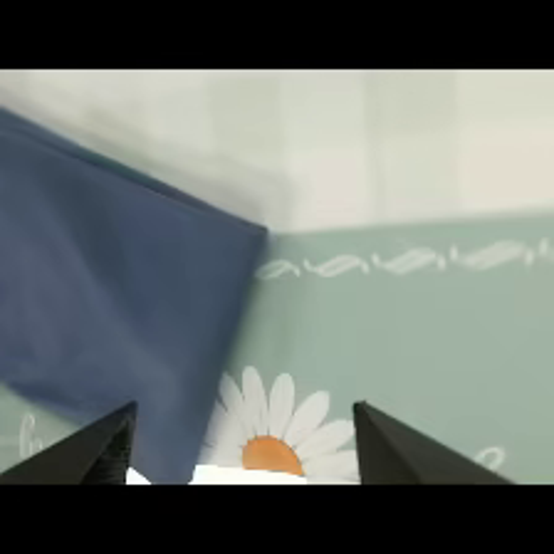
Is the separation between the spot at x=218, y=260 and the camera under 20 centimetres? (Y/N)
N

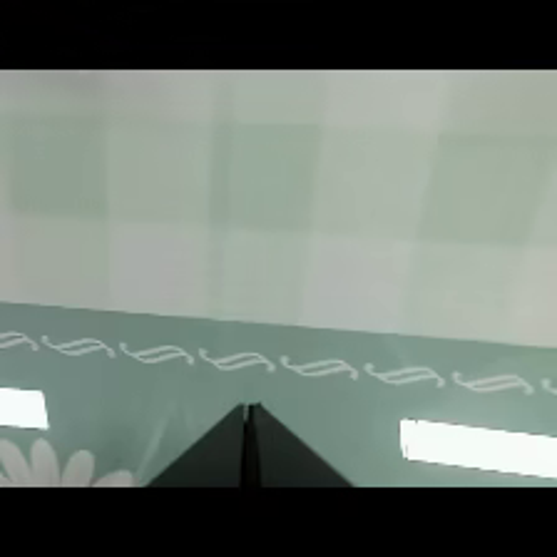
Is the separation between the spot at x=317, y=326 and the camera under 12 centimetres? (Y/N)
N

